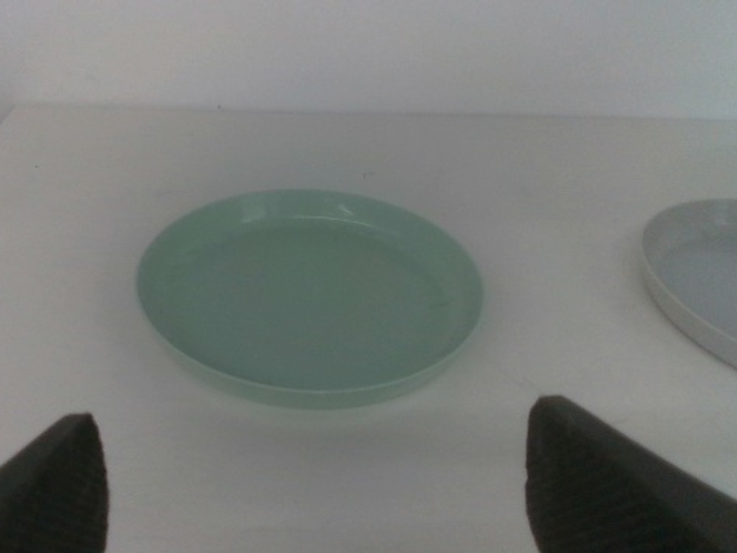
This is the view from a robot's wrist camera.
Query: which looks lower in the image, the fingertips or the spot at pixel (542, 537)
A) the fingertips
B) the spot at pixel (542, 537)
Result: B) the spot at pixel (542, 537)
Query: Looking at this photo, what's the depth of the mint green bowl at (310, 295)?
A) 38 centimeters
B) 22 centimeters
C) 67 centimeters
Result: A) 38 centimeters
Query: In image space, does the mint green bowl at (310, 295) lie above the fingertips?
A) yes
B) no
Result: A) yes
